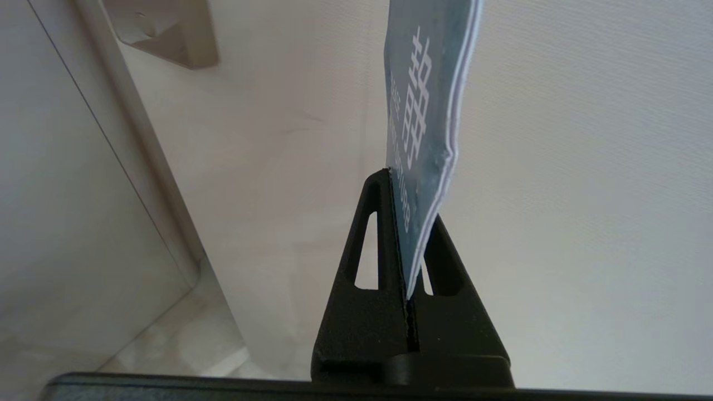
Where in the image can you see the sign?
(426,112)

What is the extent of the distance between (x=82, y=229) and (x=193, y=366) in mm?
445

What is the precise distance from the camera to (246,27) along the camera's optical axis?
0.232 metres

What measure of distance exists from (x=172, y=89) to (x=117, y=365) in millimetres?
918

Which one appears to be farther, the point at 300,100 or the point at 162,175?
the point at 162,175

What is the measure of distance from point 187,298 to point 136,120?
54.5 centimetres

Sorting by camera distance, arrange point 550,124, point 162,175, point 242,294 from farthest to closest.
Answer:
1. point 162,175
2. point 242,294
3. point 550,124

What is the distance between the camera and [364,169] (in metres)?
0.264

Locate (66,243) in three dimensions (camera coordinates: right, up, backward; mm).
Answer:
(-561, -86, -695)

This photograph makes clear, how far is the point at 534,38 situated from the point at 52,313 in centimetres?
94.3

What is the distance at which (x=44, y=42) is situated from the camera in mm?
545

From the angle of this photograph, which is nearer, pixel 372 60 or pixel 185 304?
pixel 372 60

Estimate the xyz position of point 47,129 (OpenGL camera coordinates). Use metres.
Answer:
(-0.510, 0.114, -0.593)

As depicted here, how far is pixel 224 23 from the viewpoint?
238 mm

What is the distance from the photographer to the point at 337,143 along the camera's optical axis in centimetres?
25.9

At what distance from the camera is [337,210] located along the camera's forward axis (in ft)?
1.022

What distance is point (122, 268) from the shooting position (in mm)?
830

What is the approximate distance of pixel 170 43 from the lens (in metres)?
0.247
